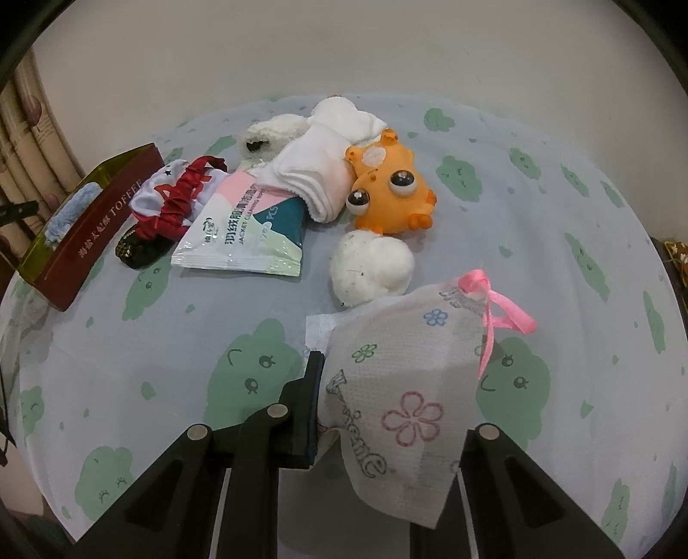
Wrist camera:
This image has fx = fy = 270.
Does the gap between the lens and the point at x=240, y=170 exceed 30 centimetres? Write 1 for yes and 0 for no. 0
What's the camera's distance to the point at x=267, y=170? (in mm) 168
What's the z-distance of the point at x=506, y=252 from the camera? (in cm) 16
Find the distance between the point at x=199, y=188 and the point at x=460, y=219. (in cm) 22
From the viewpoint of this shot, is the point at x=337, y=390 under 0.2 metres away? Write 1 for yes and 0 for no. 1
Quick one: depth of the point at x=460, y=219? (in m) 0.18
